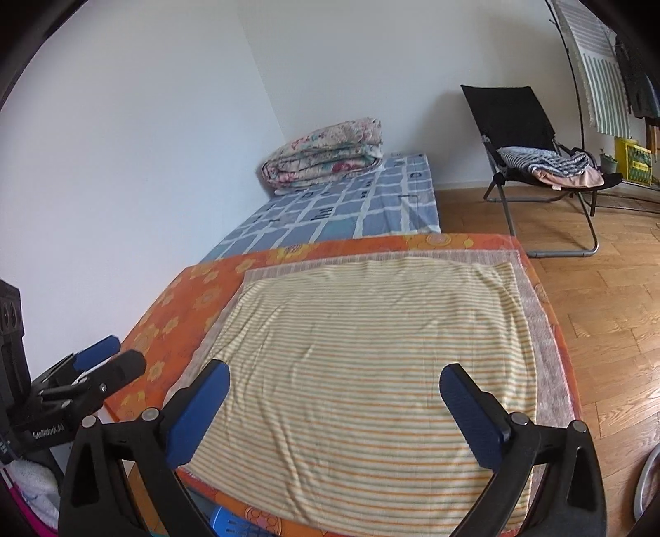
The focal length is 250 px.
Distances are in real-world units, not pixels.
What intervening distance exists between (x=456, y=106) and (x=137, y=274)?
2.009 m

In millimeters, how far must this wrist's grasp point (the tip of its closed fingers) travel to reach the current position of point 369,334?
270

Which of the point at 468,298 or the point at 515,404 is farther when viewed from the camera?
the point at 468,298

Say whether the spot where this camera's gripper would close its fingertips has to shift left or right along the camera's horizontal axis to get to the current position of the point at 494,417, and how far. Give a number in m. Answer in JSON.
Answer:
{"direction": "right", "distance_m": 0.052}

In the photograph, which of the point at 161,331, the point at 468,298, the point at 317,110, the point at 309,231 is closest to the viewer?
the point at 468,298

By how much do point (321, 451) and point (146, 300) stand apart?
91.2 centimetres

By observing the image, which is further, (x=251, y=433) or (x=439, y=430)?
(x=251, y=433)

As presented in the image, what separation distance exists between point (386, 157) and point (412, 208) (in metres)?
1.057

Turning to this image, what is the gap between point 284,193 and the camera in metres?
1.500

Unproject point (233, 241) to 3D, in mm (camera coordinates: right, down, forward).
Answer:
(-456, -214, 1091)

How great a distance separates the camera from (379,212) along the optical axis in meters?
0.830

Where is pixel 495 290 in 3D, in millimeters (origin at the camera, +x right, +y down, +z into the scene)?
(283, 4, 377)

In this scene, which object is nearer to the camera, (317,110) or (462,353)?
(462,353)

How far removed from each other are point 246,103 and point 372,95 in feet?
2.800

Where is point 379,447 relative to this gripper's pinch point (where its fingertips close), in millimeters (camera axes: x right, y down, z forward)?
(53, 148, 120)

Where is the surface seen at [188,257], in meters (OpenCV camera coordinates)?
(-0.648, -0.138, 1.005)

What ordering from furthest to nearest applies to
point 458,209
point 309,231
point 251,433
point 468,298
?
point 458,209
point 309,231
point 468,298
point 251,433

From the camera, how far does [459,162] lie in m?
1.473

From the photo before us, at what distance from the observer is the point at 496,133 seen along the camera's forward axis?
39.25 inches

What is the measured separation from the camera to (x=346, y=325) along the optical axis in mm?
418

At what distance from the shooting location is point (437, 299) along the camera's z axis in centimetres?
40.2

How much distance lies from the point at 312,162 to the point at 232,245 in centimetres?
71.3

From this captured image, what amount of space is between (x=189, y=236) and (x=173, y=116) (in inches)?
24.53

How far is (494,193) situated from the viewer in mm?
1323

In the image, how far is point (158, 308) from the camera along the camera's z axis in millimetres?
754

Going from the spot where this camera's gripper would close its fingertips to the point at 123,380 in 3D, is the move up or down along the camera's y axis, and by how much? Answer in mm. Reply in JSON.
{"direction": "down", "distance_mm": 21}

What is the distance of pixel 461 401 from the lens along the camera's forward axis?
8.3 cm
